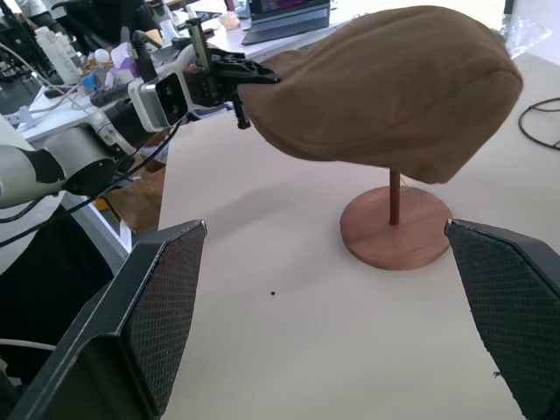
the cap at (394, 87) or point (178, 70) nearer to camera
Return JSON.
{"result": "cap at (394, 87)"}
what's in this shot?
A robot arm's gripper is holding a brown flat cap by a wooden stand on a pale table, with dark gripper fingers at the photo's edges.
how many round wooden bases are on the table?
just one
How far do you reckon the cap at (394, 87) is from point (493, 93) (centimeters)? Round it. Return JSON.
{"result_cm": 8}
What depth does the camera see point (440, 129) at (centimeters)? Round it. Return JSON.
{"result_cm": 29}
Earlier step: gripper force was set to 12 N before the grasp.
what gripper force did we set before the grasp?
It was set to 12 N.
